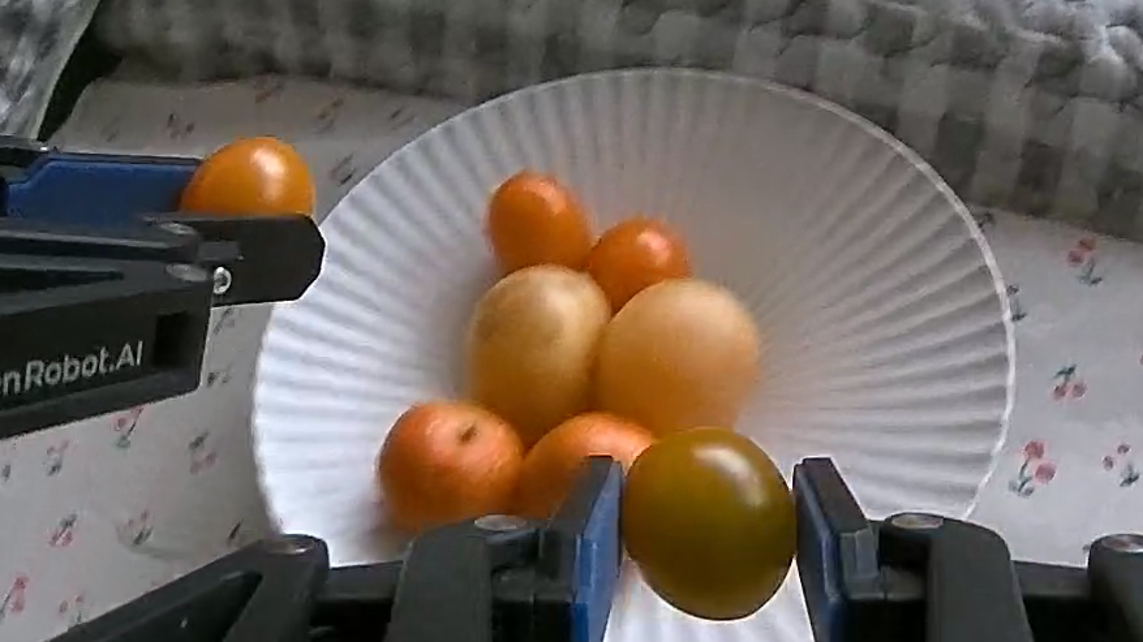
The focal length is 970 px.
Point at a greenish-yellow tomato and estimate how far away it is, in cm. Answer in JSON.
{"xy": [710, 520], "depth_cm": 13.2}
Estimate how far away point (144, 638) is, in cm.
6.9
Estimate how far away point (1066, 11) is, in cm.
32.3
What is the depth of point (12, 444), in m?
0.29
